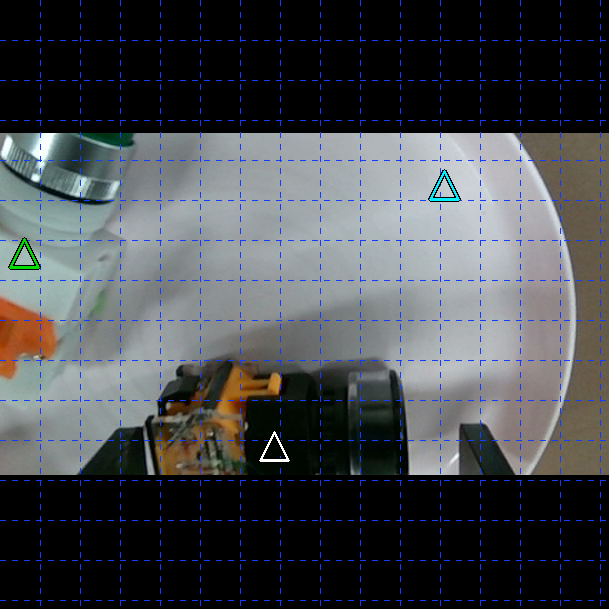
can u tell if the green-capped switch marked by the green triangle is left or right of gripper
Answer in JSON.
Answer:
{"estimate": "left"}
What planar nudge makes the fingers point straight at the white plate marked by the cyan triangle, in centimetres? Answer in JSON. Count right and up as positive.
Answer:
{"right_cm": 4.0, "up_cm": 7.6}
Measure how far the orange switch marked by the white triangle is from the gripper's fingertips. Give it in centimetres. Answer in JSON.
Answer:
{"estimate_cm": 2.8}
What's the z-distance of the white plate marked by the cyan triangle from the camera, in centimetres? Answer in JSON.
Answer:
{"estimate_cm": 14.5}
